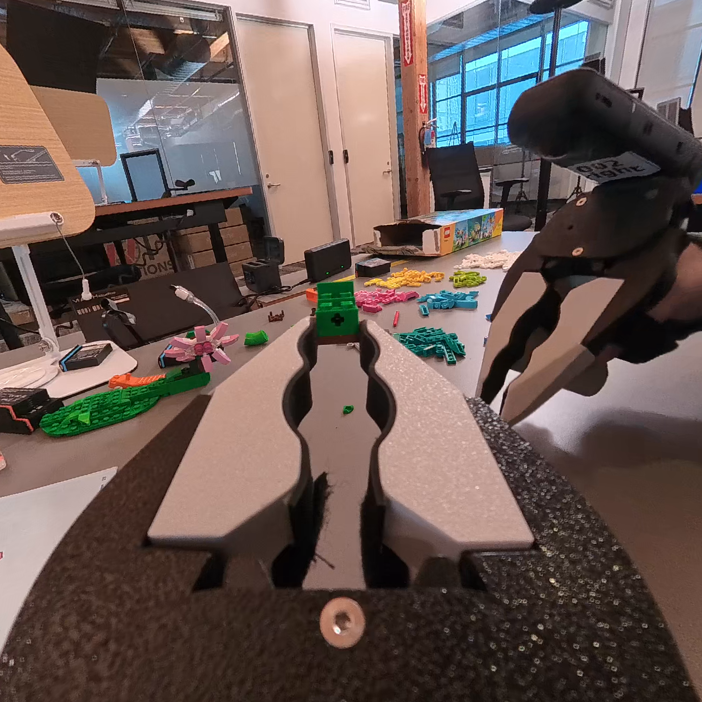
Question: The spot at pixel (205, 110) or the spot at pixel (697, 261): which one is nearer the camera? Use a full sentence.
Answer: Looking at the spot at pixel (205, 110) and the spot at pixel (697, 261), the camera sits closer to the spot at pixel (697, 261).

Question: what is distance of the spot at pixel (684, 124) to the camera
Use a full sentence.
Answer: In this image, the depth of the spot at pixel (684, 124) is roughly 3129 millimetres.

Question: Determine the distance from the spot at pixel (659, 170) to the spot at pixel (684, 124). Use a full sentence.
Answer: In the real scene, the spot at pixel (659, 170) and the spot at pixel (684, 124) are separated by 4165 millimetres, point to point.

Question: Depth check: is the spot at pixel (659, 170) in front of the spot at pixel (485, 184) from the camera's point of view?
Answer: Yes.

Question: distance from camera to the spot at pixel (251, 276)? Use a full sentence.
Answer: The distance from the camera to the spot at pixel (251, 276) is 678 millimetres.

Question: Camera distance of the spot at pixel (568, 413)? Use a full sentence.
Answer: The spot at pixel (568, 413) has a depth from the camera of 270 millimetres.

